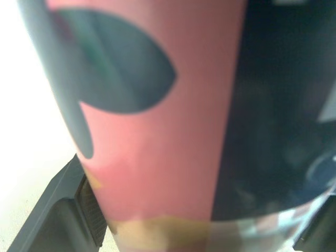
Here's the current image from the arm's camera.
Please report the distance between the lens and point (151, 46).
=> 1.8 in
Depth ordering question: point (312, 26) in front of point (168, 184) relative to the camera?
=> yes
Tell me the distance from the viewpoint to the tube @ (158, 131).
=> 2.3 in
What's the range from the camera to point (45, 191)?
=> 2.5 in
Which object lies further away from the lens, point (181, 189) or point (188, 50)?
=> point (181, 189)
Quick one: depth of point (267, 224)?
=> 2.8 in
